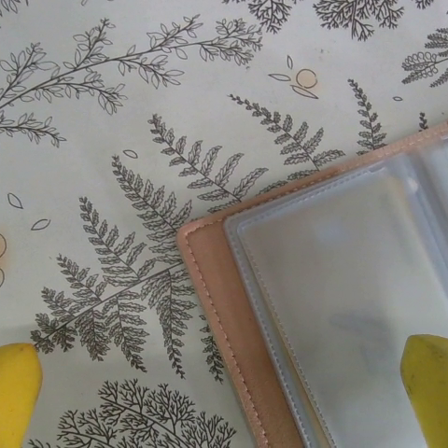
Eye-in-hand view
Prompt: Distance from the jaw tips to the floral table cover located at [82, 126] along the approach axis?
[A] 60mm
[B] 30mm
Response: A

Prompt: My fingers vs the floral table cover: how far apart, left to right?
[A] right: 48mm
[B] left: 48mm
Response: B

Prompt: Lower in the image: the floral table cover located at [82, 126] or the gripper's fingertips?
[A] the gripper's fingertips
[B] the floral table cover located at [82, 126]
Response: A

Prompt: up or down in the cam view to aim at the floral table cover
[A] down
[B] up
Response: B

